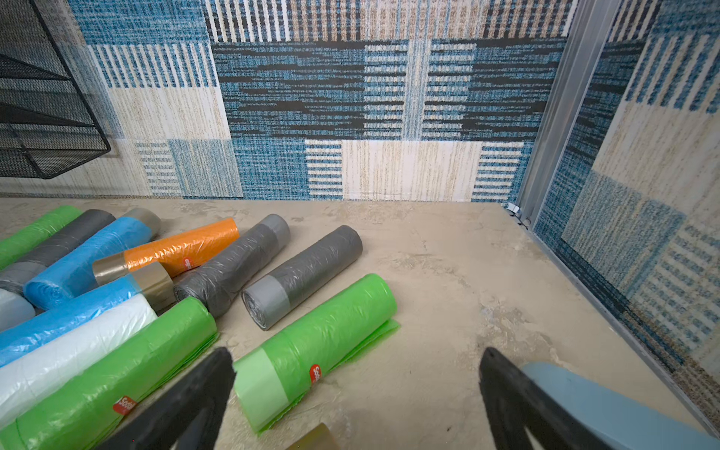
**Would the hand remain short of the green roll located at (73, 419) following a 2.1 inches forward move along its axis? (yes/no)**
No

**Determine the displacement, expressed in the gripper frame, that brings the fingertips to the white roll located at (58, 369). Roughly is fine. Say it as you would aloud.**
Left: nine inches, down: four inches and forward: two inches

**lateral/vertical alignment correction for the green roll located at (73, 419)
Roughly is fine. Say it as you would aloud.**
Left: seven inches and down: four inches

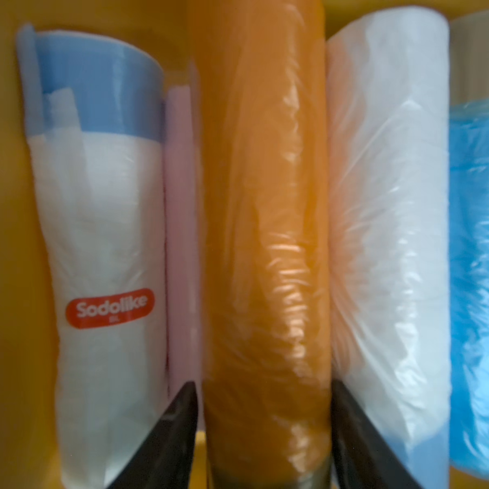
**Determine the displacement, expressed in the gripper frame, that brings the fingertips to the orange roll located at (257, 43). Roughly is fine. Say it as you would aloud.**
Left: zero inches, up: four inches and forward: one inch

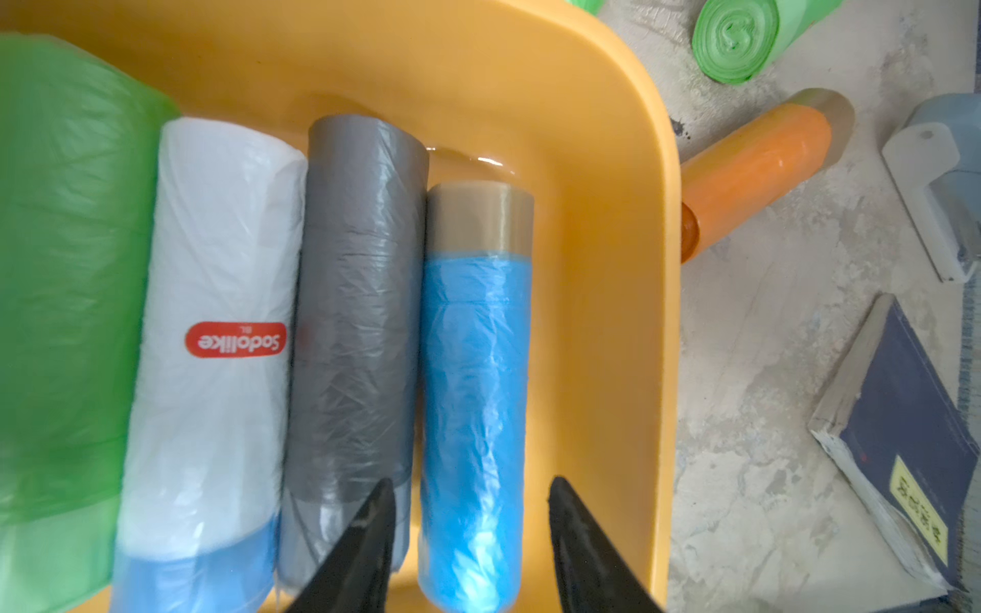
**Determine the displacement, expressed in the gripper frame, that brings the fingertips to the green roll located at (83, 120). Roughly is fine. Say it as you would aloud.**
Left: four inches, up: three inches and forward: two inches

